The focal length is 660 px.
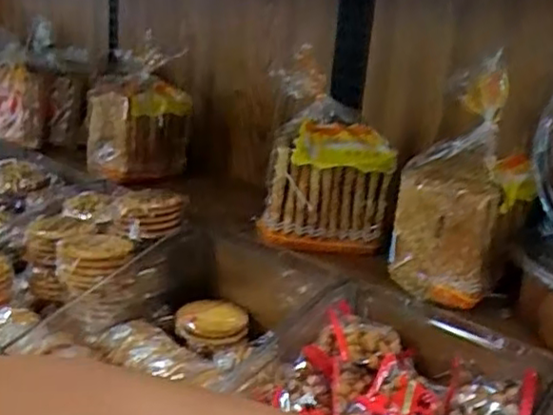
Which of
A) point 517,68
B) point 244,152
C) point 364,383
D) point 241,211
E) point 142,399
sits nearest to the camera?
point 142,399

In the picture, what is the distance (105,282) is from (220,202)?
1.101 feet

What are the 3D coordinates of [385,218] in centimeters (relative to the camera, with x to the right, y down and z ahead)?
(13.4, 1.3, 80.8)

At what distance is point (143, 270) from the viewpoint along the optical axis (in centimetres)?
85.1

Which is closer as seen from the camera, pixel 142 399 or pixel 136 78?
pixel 142 399

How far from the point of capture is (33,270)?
865mm

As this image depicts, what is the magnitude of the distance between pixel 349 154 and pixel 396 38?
0.726ft

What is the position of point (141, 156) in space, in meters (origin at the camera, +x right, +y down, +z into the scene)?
(-0.216, -0.081, 1.054)

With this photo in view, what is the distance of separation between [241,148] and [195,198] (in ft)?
0.67

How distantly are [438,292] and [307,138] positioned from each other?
240 mm

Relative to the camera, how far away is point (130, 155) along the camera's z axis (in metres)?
1.05

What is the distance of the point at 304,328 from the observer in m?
0.68

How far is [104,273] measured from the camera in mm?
775

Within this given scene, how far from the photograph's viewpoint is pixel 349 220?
819 millimetres

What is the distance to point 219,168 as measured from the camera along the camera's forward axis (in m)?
1.25

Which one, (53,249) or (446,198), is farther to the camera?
(53,249)

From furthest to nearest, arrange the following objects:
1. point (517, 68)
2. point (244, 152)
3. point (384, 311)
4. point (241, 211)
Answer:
point (244, 152) > point (241, 211) > point (517, 68) > point (384, 311)

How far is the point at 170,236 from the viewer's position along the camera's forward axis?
0.86 meters

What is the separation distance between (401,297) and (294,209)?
7.13 inches

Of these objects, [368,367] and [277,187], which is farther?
[277,187]

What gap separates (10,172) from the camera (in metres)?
1.03

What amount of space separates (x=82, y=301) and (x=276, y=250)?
24.6 cm

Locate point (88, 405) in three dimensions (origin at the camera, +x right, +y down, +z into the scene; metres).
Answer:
(-0.088, 0.092, 0.309)
